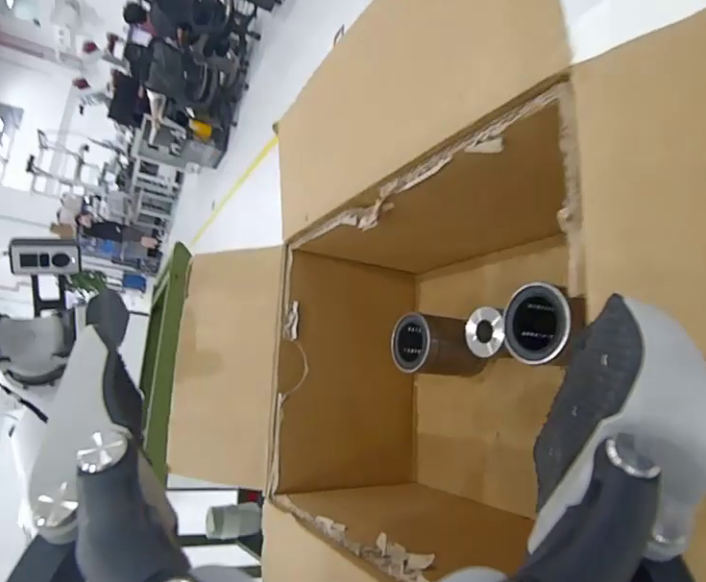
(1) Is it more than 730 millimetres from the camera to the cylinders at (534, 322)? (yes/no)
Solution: no
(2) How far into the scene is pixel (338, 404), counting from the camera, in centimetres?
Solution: approximately 43 centimetres
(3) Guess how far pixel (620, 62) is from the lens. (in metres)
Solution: approximately 0.16 metres
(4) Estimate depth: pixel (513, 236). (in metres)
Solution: approximately 0.36 metres
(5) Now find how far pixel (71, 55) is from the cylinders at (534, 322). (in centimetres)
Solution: approximately 719 centimetres
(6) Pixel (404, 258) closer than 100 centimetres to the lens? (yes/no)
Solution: yes
